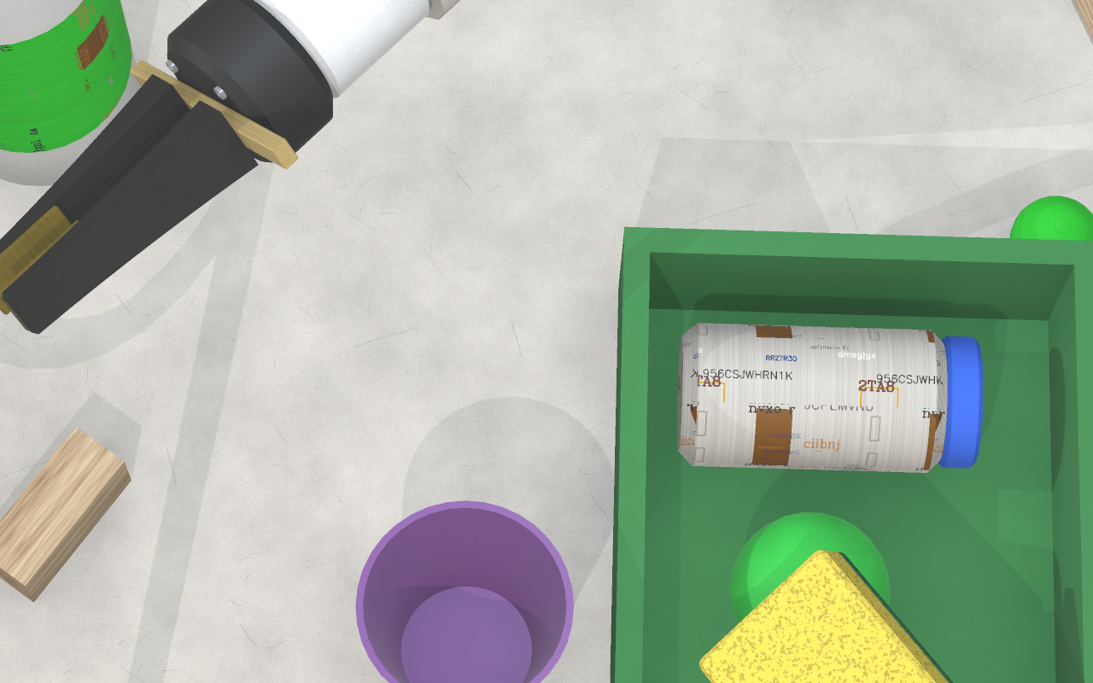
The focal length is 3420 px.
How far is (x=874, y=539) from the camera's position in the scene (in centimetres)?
146.8

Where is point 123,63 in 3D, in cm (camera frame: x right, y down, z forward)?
(-18.2, -12.0, 147.3)

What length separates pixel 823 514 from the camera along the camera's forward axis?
1.422 meters

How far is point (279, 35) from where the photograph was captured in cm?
112.3

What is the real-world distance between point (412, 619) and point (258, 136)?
38.9cm

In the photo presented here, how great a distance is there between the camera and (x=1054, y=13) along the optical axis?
155.1cm

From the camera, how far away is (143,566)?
57.59 inches

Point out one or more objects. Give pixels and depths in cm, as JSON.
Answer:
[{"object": "jar", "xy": [828, 398], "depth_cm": 142.5}]

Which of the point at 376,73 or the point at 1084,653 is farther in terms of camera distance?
the point at 376,73

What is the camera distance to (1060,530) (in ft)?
4.748

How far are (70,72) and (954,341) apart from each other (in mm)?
388

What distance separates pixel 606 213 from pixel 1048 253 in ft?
0.666

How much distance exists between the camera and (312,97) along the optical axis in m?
1.131

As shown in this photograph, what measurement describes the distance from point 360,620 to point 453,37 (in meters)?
0.303

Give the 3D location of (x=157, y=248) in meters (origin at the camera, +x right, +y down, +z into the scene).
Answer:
(-0.172, -0.041, 1.509)

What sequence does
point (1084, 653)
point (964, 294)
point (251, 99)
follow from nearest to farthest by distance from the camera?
point (251, 99)
point (1084, 653)
point (964, 294)

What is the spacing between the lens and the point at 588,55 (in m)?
1.541
